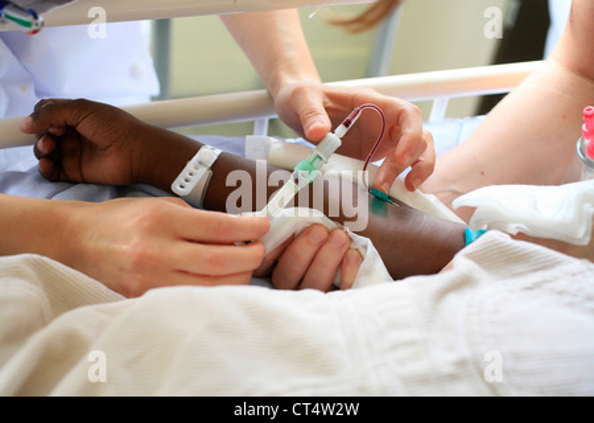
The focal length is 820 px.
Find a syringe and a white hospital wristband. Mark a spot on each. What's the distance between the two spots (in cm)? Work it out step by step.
Syringe: pixel (317, 161), depth ≈ 61.1 cm
White hospital wristband: pixel (196, 176), depth ≈ 67.2 cm
Difference in the image plane ≈ 9.9 cm
Depth difference = 67.2 - 61.1 = 6.1 cm
Distance = √(difference in the image plane² + depth difference²) = √(9.9² + 6.1²) = 11.6 cm
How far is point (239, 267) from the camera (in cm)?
56.2
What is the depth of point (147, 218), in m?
0.56
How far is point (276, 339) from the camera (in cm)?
50.0
